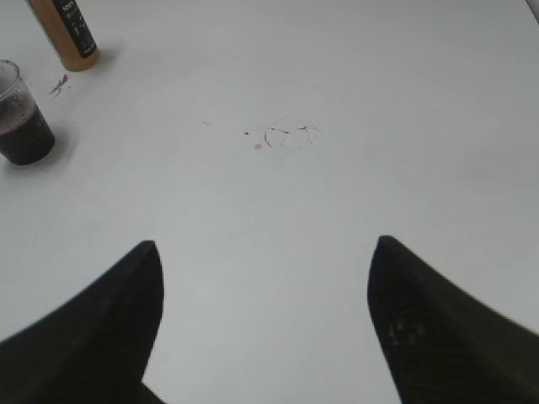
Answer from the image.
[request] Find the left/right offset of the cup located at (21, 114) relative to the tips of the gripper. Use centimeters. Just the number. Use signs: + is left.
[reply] 23.6
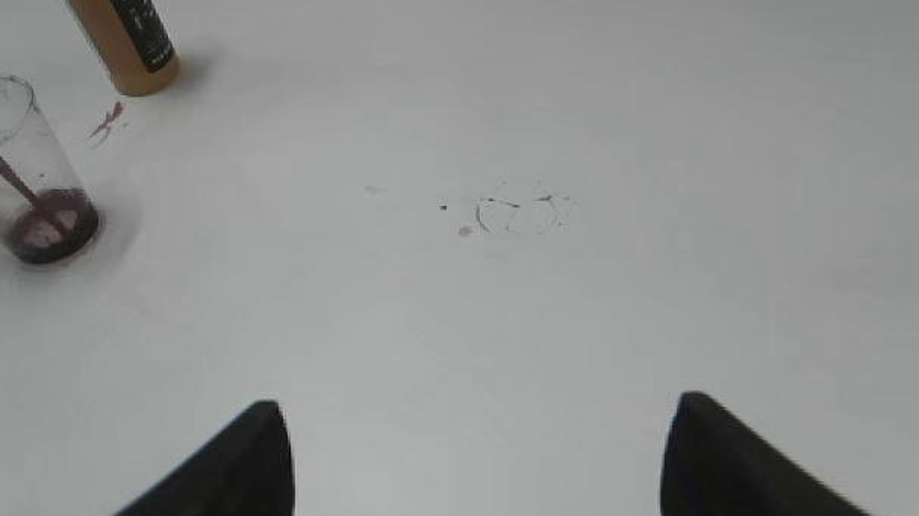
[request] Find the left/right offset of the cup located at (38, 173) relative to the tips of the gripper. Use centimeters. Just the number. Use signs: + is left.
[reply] 23.6
